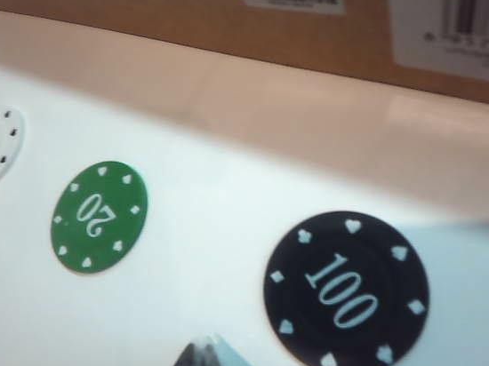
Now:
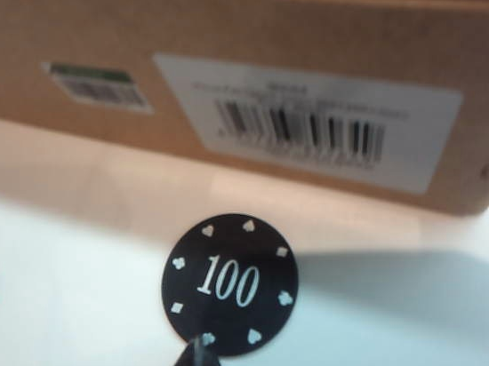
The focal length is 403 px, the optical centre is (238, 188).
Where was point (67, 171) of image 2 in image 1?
[219, 90]
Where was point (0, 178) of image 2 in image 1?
[151, 95]
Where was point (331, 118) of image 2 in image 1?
out of view
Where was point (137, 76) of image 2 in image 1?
out of view
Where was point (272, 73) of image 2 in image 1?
out of view
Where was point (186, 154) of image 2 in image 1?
[360, 71]
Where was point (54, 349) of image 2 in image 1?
[207, 268]
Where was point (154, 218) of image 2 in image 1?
[316, 143]
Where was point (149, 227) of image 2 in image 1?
[311, 154]
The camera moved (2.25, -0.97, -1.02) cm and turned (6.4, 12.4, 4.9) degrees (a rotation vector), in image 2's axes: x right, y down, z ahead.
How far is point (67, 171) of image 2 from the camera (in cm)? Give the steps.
Same point in image 1: (219, 90)
Lens distortion: small
With the camera's turn undone = (219, 90) rotated by (-6.4, -12.4, -4.9) degrees = (124, 140)
Disparity in x = 124 − 67 = 57 px
Pixels from centre = 124 − 238 = -114 px
Depth = (focal length × move right − pixels from centre × move ahead) ÷ disparity = (403 × 2.25 − (-114) × (-1.02)) ÷ 57 = (906.75 − 116.28) ÷ 57 = 790.47 ÷ 57 = 13.9 cm
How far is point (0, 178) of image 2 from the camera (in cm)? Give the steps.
Same point in image 1: (151, 95)
Lens distortion: small
With the camera's turn undone = (151, 95) rotated by (-6.4, -12.4, -4.9) degrees = (50, 148)
Disparity in x = 50 − 0 = 50 px
Pixels from centre = 50 − 238 = -188 px
Depth = (focal length × move right − pixels from centre × move ahead) ÷ disparity = (403 × 2.25 − (-188) × (-1.02)) ÷ 50 = (906.75 − 191.76) ÷ 50 = 714.99 ÷ 50 = 14.3 cm
